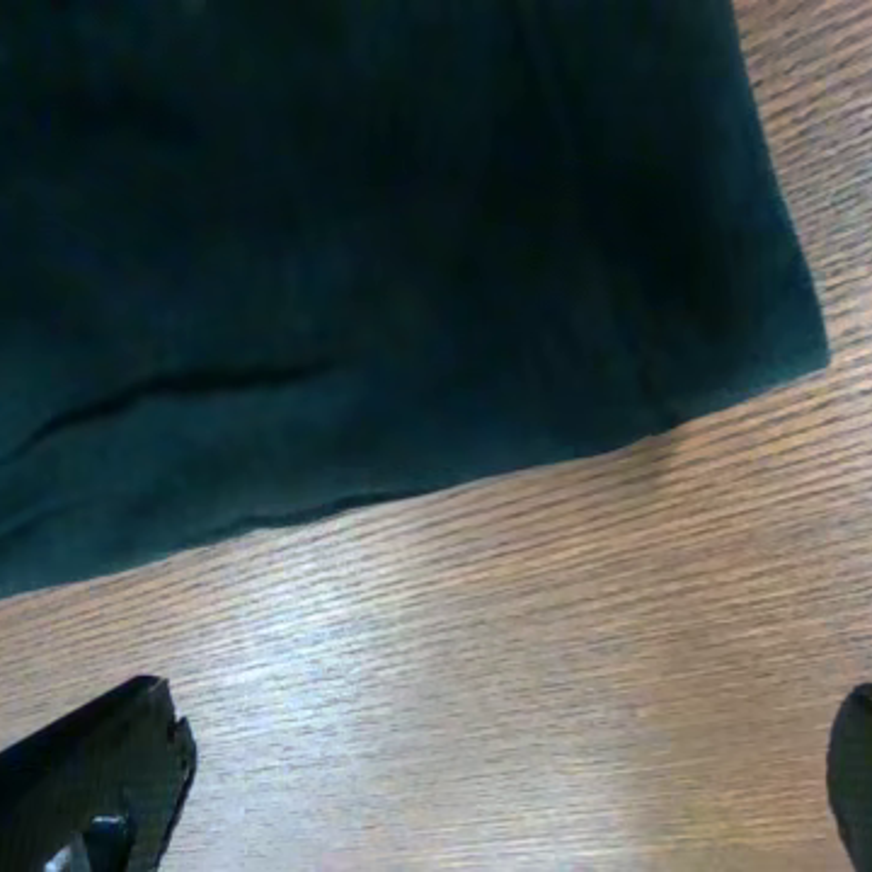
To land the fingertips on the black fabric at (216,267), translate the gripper 1.8 inches to the left, 1.8 inches up and 1.8 inches forward.
